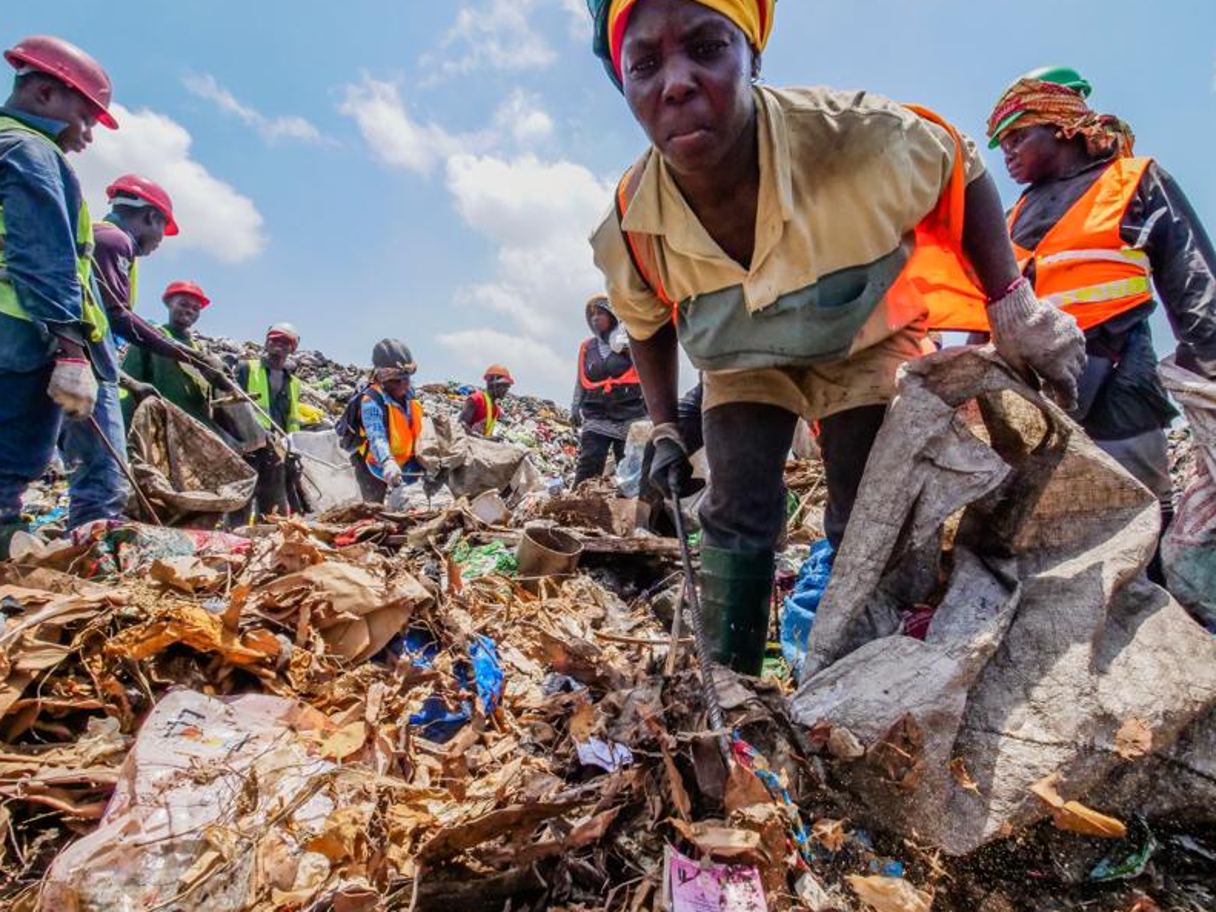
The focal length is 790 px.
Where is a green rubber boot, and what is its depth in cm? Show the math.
Pixel: (735, 606)
Edge pixels: (732, 552), (743, 674)
Size in the image = √((743 − 732)² + (674 − 552)²) = 122 px
Actual size ≈ 22.4 cm
Depth = focal length × actual size ÷ size in the image = 790 × 22.4 ÷ 122 = 145.0 cm
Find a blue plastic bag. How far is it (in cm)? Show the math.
Pixel: (804, 605)
Edge pixels: (794, 677), (823, 540)
Size in the image = √((823 − 794)² + (677 − 540)²) = 140 px
Actual size ≈ 32.5 cm
Depth = focal length × actual size ÷ size in the image = 790 × 32.5 ÷ 140 = 183.4 cm
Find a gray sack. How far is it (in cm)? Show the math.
Pixel: (1015, 632)
Edge pixels: (887, 416), (1127, 817)
Size in the image = √((1127 − 887)² + (817 − 416)²) = 467 px
Actual size ≈ 70.4 cm
Depth = focal length × actual size ÷ size in the image = 790 × 70.4 ÷ 467 = 119.1 cm
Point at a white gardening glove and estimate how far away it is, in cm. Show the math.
Pixel: (1039, 340)
Edge pixels: (1003, 296), (1075, 406)
Size in the image = √((1075 − 1003)² + (406 − 296)²) = 131 px
Actual size ≈ 22.7 cm
Depth = focal length × actual size ÷ size in the image = 790 × 22.7 ÷ 131 = 136.9 cm
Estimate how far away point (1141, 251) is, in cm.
197.7
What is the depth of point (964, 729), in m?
1.15
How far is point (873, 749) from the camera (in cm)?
110.5
